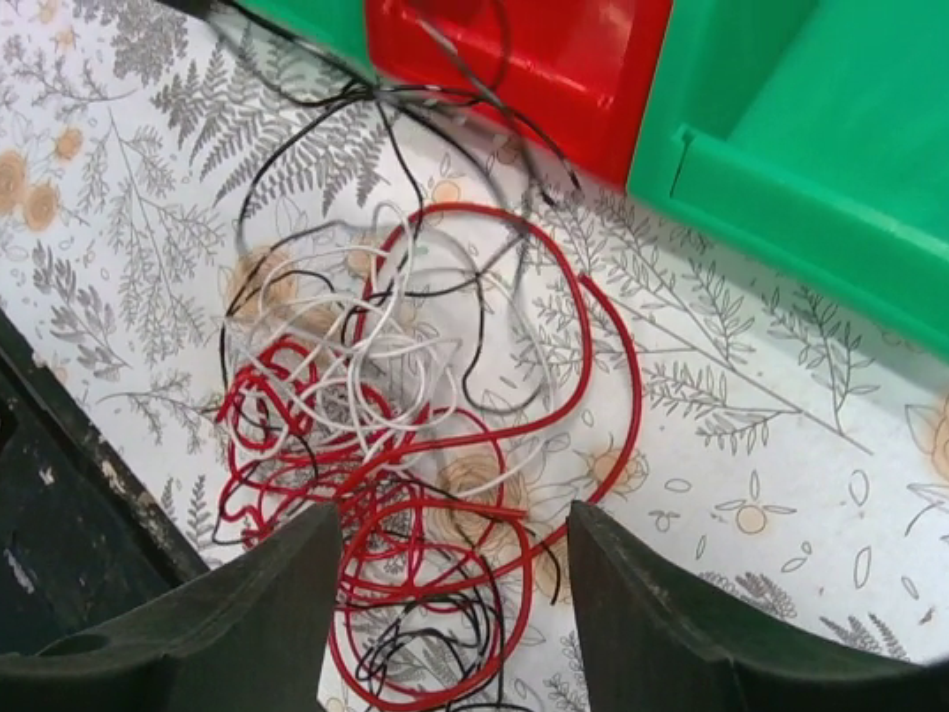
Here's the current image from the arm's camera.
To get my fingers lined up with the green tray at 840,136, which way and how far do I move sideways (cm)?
right 12.6 centimeters
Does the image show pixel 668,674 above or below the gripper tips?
below
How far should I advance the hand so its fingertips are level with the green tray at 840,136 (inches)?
around 5.5 inches
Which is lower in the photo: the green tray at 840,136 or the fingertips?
the fingertips
